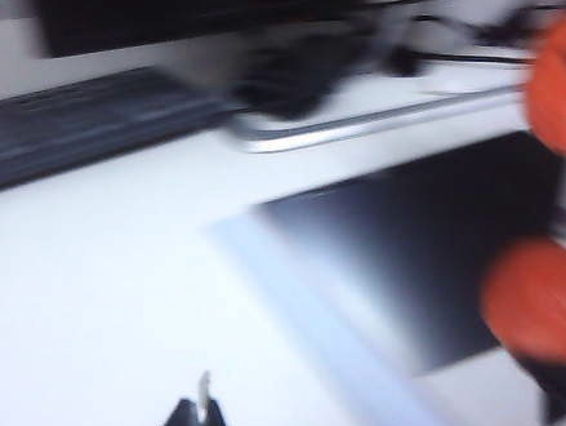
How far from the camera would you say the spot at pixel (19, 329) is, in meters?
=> 0.276 m
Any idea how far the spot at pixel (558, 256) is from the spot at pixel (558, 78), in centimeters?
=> 9.3 cm
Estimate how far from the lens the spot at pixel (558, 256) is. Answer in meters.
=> 0.318 m
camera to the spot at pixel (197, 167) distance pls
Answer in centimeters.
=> 41.7 cm
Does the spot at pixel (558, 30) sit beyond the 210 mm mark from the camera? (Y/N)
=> Y
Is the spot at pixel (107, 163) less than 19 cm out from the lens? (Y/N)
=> N
